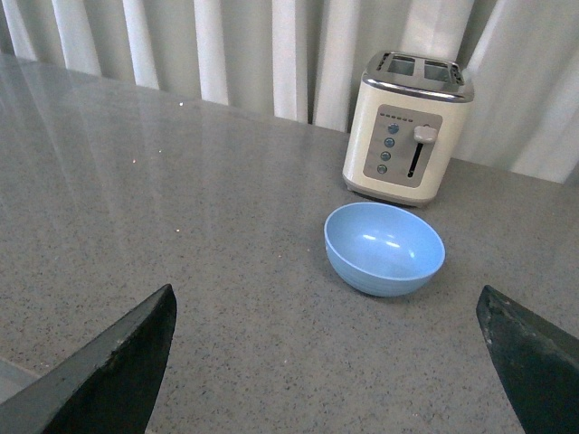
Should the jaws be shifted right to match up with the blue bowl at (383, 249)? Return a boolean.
true

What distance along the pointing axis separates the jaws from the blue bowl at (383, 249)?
Something like 0.308 meters.

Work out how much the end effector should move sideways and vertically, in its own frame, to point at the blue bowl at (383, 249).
Move 0.112 meters to the right and 0.193 meters down.

